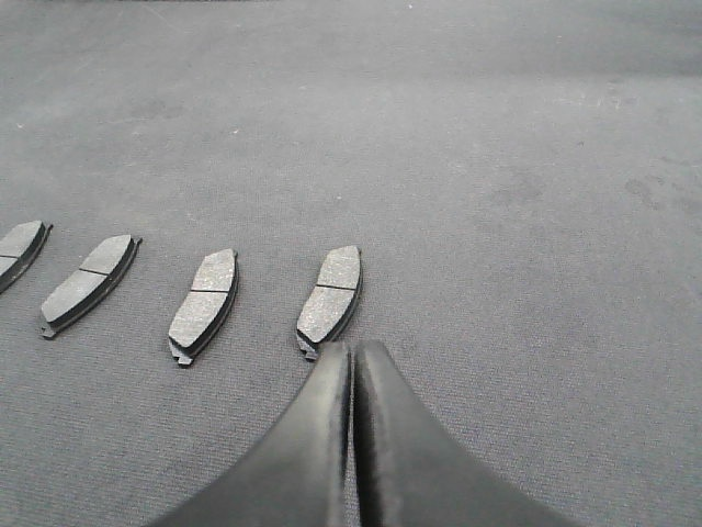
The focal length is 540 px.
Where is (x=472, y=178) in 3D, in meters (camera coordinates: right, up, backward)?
(0.116, 0.065, -0.525)

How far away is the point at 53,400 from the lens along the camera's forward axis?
0.381 m

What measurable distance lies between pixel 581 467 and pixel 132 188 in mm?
466

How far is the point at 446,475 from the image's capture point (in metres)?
0.071

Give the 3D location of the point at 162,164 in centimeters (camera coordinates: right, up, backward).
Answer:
(-20.1, 8.8, -58.4)

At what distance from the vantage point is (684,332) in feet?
1.244

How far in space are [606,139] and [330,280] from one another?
33.1 cm

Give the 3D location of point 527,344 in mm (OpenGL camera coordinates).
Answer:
(122, -68, -382)

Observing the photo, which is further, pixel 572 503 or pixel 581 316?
pixel 581 316

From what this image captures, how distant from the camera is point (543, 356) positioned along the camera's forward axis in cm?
37.4

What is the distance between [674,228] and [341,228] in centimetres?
27.5

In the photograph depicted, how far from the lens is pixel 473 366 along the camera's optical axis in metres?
0.372

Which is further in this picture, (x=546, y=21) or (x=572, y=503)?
(x=546, y=21)

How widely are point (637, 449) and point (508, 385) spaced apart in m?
0.079

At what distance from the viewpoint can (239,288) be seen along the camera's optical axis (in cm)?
44.3

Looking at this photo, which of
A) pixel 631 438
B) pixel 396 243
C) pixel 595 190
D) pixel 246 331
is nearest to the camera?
pixel 631 438

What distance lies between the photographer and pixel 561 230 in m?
0.462

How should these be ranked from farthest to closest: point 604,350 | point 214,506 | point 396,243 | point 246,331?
point 396,243 → point 246,331 → point 604,350 → point 214,506

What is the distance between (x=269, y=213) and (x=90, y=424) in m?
0.228

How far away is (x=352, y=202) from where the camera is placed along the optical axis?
1.679 ft

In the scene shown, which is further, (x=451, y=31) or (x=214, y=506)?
(x=451, y=31)

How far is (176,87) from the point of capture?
71.6cm

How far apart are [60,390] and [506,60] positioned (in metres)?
0.613
